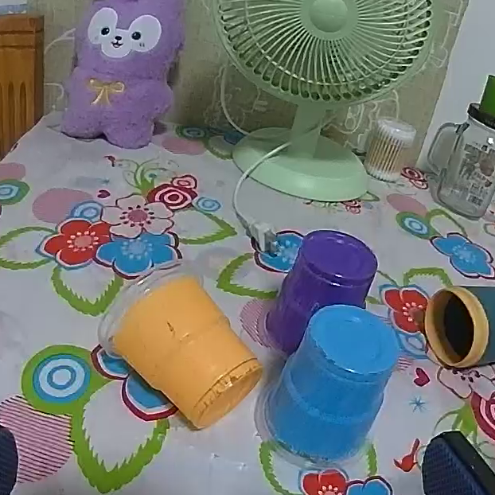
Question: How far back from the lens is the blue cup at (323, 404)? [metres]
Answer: 0.252 meters

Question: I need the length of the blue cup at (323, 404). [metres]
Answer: 0.092 meters

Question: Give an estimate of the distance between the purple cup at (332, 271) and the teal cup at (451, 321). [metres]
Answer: 0.156 meters

